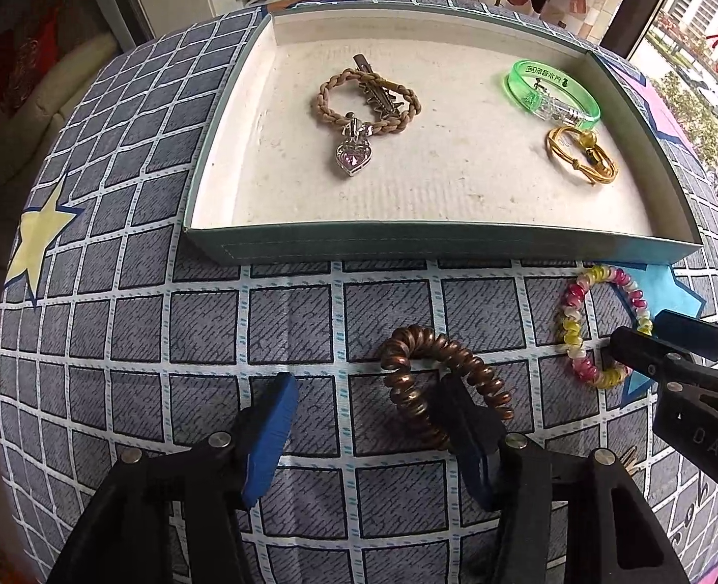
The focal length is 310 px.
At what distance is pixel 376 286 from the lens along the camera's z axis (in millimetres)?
135

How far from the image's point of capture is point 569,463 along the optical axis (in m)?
0.060

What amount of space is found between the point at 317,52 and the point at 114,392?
10.29 inches

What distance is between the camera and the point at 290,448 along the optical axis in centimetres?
11.6

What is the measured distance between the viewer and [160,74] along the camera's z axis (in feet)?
0.658

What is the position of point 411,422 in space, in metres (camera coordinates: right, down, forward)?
(0.019, 0.047, 0.105)

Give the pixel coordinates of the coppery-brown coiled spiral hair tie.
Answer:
(402, 380)

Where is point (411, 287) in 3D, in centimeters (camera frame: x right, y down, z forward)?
(2.3, -0.2, 13.4)

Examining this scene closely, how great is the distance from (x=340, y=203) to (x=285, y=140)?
2.17 inches

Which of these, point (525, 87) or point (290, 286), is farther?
point (525, 87)

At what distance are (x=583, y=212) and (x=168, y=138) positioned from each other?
26.9 cm

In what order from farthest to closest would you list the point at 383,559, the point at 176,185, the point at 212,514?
1. the point at 176,185
2. the point at 383,559
3. the point at 212,514

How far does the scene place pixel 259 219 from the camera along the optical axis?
14.3cm

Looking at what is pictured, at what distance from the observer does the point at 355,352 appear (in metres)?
0.127

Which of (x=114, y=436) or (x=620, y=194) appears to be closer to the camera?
(x=114, y=436)

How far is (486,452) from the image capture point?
67 mm

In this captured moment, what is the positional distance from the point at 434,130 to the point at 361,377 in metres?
0.136

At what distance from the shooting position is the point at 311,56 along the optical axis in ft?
0.610
